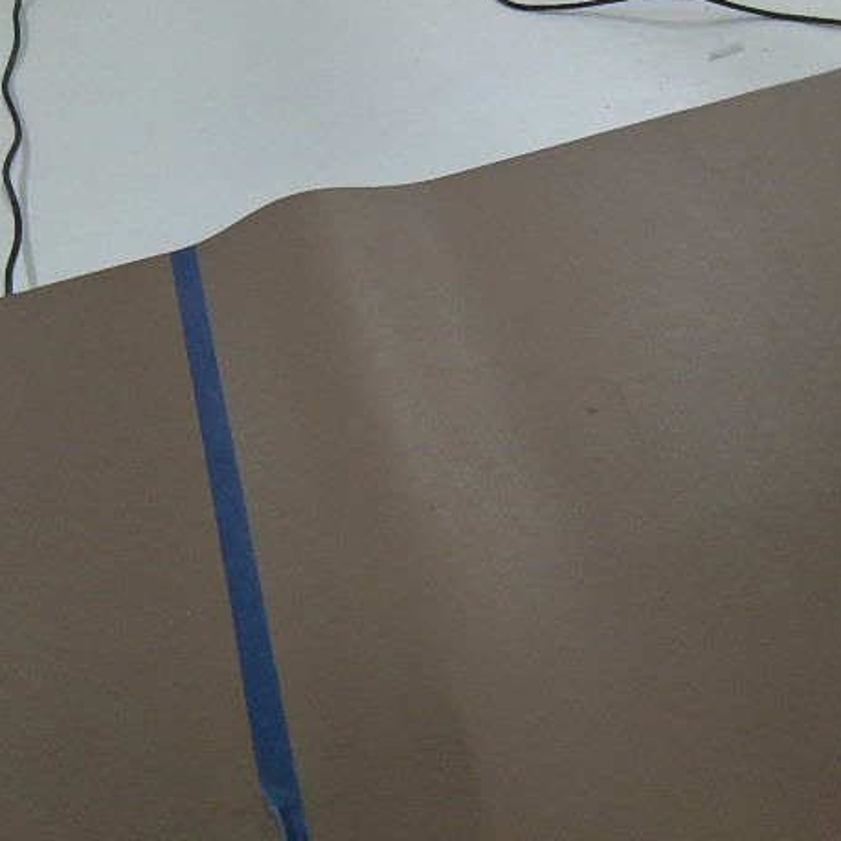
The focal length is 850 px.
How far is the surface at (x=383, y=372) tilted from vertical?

90°.

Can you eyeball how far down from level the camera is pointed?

61°.

